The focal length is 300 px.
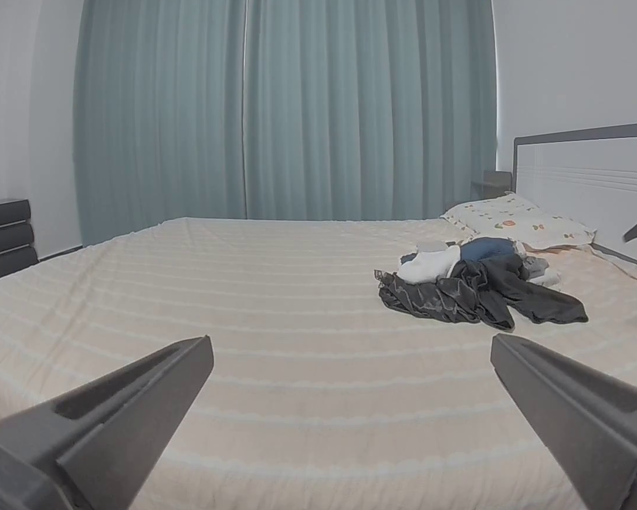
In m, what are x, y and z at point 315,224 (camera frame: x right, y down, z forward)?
(-0.018, -0.158, 1.597)

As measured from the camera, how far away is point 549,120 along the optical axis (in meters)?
1.066

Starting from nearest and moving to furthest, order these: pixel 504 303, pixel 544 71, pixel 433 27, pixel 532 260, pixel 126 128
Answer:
pixel 504 303 → pixel 532 260 → pixel 544 71 → pixel 433 27 → pixel 126 128

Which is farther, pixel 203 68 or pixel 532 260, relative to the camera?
pixel 203 68

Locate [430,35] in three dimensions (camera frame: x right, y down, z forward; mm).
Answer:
(711, -1385, 1534)

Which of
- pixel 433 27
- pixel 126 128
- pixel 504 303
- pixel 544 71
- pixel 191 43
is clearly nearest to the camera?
pixel 504 303

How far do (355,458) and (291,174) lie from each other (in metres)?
1.794

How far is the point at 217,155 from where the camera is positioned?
197.2 centimetres

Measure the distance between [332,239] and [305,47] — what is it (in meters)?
1.324

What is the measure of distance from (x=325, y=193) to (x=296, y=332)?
1.446m

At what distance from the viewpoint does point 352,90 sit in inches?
67.73

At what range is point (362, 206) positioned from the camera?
1.942 m

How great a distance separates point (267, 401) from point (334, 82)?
1.833 metres

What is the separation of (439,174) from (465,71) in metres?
0.716

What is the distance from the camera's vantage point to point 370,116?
175.9 cm

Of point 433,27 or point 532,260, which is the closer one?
point 532,260

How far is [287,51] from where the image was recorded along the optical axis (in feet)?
5.554

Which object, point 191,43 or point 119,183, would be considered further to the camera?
point 119,183

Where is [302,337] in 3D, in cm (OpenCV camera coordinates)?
(-3.1, 16.1, 59.8)

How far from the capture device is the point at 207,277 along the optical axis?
887mm

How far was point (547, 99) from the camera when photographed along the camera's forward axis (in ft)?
3.434

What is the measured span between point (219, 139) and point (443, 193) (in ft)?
5.116

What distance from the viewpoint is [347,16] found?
1.565m
